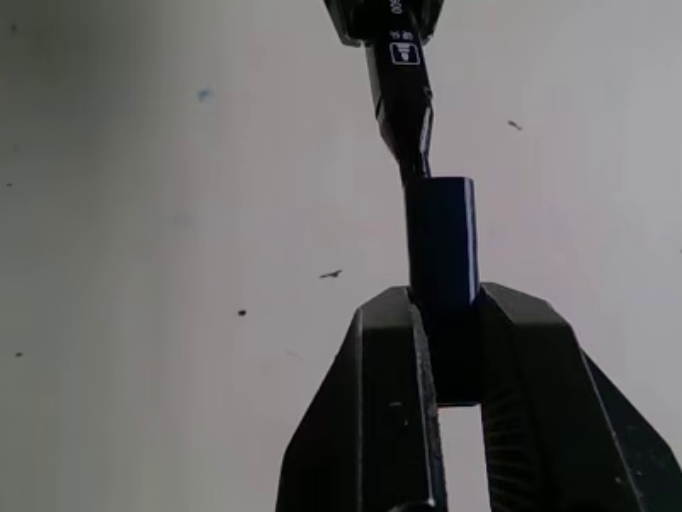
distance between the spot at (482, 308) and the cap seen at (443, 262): 9 millimeters
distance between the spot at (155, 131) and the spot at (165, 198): 22 millimeters
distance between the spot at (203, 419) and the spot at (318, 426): 97 millimeters
